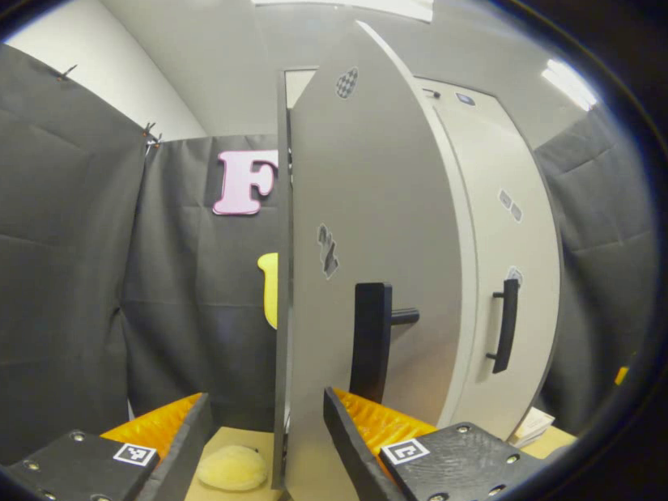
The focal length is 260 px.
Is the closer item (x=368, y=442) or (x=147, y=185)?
(x=368, y=442)

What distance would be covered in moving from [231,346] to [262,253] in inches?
15.05

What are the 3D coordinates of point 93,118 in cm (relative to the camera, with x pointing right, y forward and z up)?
(-82.5, 51.8, 59.8)

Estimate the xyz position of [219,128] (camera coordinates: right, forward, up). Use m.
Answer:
(-1.108, 2.264, 1.501)

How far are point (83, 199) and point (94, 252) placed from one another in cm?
21.6

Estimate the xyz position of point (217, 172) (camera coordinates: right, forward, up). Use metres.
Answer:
(-0.458, 0.938, 0.371)

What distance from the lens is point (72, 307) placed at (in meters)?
0.45

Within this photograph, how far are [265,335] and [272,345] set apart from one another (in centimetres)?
4.4

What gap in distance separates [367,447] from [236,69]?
2.28 m

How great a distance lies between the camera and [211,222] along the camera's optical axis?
87.3cm

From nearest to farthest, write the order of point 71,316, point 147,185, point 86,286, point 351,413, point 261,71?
point 351,413 < point 71,316 < point 86,286 < point 147,185 < point 261,71

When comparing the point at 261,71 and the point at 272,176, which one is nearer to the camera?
the point at 272,176

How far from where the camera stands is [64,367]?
0.35 meters

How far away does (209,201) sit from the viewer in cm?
89.5

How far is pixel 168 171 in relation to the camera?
0.90m

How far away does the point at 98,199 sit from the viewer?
601mm

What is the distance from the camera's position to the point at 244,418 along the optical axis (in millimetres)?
709

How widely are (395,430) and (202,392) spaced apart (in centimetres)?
90.3

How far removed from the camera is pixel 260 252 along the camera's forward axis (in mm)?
873

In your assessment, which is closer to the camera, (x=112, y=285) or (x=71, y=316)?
(x=71, y=316)

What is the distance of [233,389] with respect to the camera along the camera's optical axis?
28.66 inches

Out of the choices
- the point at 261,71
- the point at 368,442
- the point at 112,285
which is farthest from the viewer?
the point at 261,71

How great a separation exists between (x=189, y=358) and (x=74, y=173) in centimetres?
84.4
